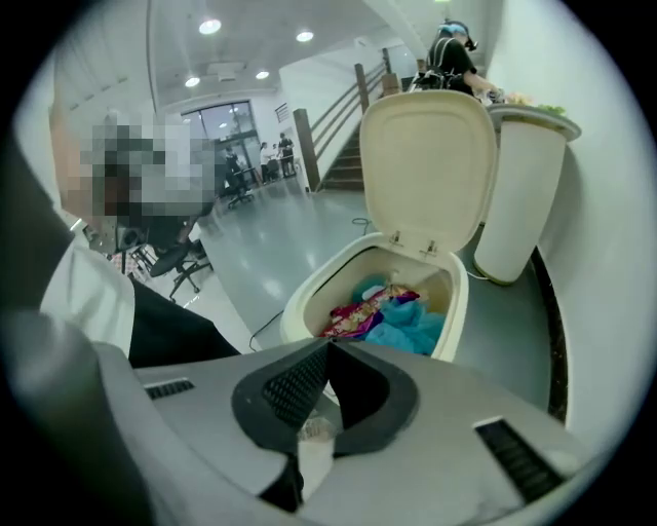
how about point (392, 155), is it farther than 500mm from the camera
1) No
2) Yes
1

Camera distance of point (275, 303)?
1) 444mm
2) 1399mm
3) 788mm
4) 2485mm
3

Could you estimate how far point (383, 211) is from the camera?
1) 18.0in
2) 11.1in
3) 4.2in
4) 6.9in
2

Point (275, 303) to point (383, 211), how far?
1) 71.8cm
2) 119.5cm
1

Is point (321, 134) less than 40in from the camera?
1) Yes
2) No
2

